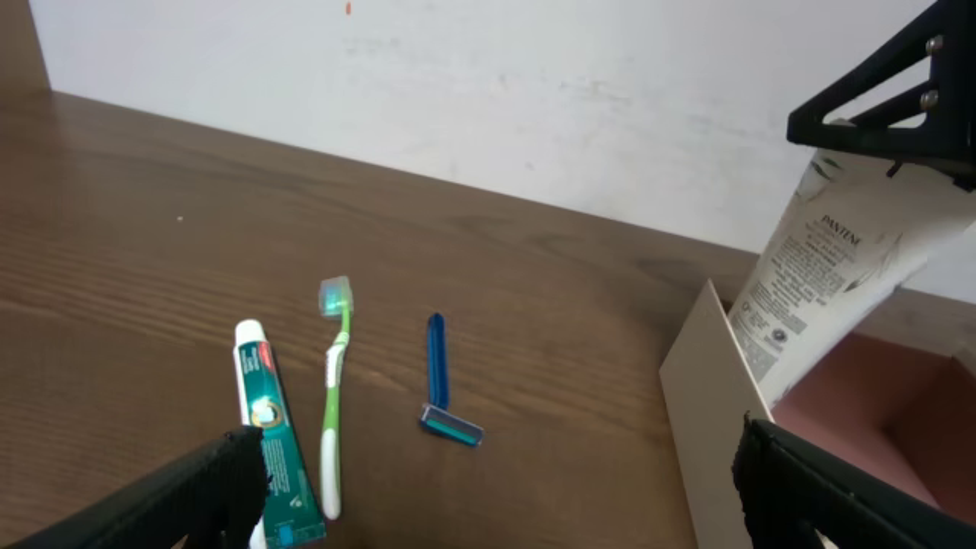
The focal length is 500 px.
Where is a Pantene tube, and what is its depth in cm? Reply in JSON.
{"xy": [873, 215], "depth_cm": 22.5}
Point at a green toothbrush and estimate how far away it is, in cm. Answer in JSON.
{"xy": [333, 292], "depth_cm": 37.0}
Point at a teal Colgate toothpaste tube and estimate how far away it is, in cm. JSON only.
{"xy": [293, 525], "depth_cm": 23.1}
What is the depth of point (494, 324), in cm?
40.1
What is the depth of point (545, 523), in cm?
26.6
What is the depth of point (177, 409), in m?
0.275
